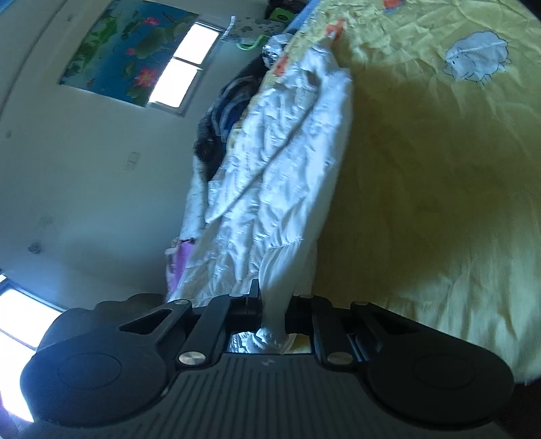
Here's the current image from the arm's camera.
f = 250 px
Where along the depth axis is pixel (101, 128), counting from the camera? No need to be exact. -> About 1.9 metres.
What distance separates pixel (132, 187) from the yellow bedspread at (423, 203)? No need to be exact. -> About 2.5 metres.
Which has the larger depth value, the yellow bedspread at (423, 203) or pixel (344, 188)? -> Pixel (344, 188).
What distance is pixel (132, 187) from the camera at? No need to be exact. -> About 2.2 metres.
